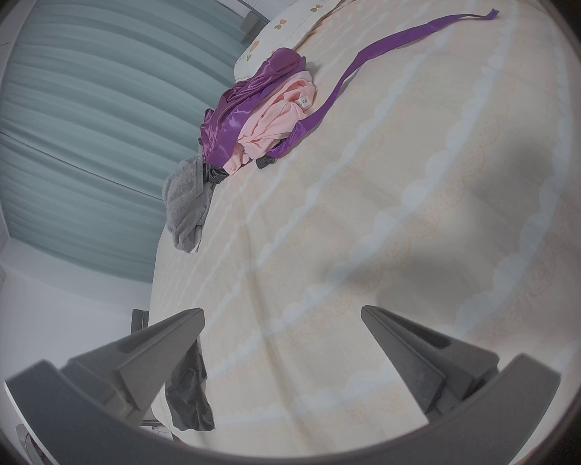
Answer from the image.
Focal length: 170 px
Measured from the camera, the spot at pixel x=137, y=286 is 196.5 centimeters away.
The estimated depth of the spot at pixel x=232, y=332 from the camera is 20.4 centimeters.
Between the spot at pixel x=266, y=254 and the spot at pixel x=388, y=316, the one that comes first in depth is the spot at pixel x=388, y=316.
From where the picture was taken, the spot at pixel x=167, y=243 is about 85.3 centimeters away.
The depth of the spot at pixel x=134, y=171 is 110.8 centimeters.
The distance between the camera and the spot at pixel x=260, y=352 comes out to 16.1 centimeters.
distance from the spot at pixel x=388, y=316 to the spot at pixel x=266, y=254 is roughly 14.6 centimeters
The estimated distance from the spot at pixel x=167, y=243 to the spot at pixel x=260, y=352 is 96.9 centimeters.
